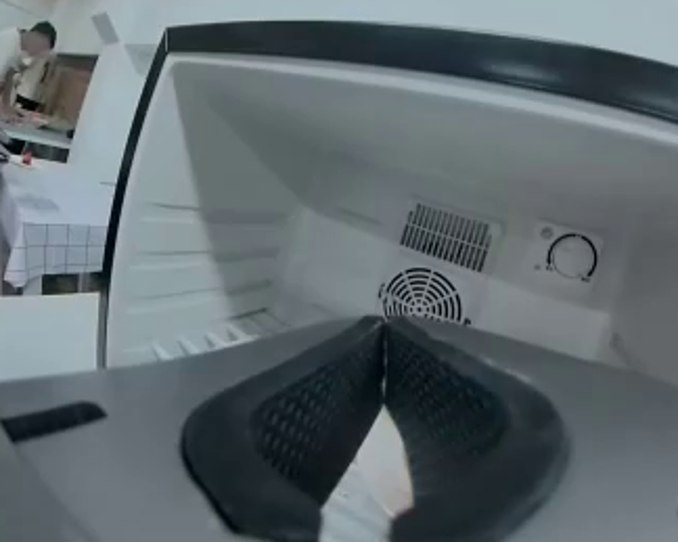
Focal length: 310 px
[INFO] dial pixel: 572,256
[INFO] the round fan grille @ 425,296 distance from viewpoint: 32.3 centimeters.
